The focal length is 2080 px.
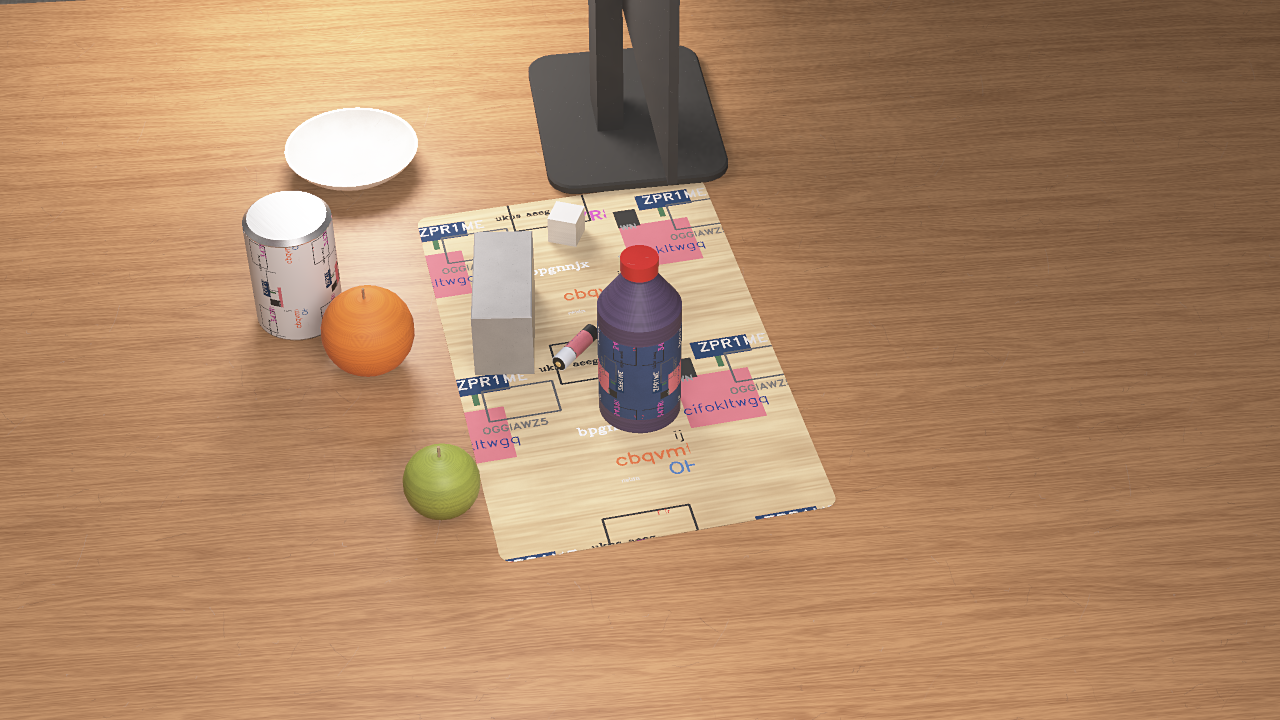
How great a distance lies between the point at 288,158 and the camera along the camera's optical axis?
1.925 meters

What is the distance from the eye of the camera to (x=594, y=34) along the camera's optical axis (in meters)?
1.919

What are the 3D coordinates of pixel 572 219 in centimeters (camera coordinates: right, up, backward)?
(-6.0, 12.5, -185.3)

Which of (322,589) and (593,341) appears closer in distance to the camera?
(322,589)

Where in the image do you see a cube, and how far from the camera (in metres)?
[566,223], 1.851 metres

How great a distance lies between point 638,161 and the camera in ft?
6.381

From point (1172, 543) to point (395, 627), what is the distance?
23.46 inches

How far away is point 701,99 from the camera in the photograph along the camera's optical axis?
2.019m

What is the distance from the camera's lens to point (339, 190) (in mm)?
1910

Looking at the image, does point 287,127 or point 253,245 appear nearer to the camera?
point 253,245

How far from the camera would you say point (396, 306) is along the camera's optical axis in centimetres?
171.1

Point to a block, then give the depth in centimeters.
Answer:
[503, 303], 171.1 centimeters

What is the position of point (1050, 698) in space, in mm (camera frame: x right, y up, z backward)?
(294, -242, -1489)

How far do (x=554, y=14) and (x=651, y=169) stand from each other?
29.5 centimetres

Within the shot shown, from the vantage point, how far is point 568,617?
1546 mm

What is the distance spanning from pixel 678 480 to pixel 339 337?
0.302 m

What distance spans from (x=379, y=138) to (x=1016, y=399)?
26.03 inches

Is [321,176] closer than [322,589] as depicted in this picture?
No

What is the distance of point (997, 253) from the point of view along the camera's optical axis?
186.0 centimetres
